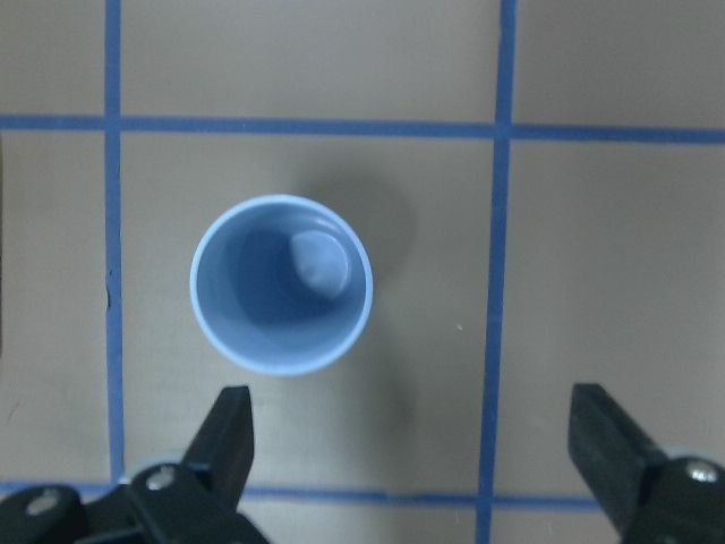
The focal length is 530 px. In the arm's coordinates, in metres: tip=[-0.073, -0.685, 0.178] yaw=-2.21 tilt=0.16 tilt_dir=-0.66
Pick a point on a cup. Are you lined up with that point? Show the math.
Cup: at (280, 282)
Spot straight below the gripper: (396, 319)
Gap right in the picture ≈ -0.072 m
Gap up in the picture ≈ 0.024 m
Picture right, in the arm's axes = (cos(yaw), sin(yaw)) = (cos(-2.21), sin(-2.21)) = (-0.597, -0.803)
Picture up, in the arm's axes = (-sin(yaw), cos(yaw)) = (0.803, -0.597)
Move = gap right * picture right + gap up * picture up = -0.072 * (-0.597, -0.803) + 0.024 * (0.803, -0.597) = (0.062, 0.043) m
New position = tip + move = (-0.073, -0.685) + (0.062, 0.043) = (-0.011, -0.642) m
Distance to move = sqrt(0.062^2 + 0.043^2) = 0.075 m
Lined up (within 0.02 m)? 0.075 >= 0.02, so no
